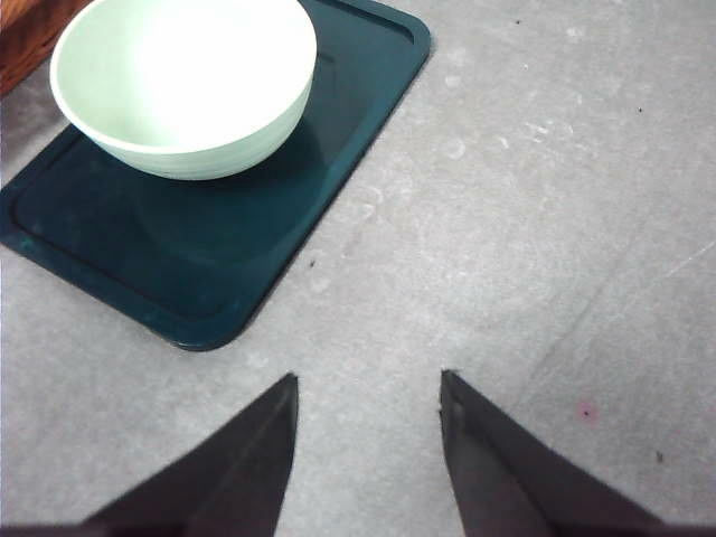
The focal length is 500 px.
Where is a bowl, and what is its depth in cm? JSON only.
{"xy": [190, 88], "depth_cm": 31.1}
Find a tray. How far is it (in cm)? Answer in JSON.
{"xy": [187, 257], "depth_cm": 27.4}
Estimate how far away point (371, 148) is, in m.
0.313
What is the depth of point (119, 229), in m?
0.281
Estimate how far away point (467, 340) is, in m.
0.261
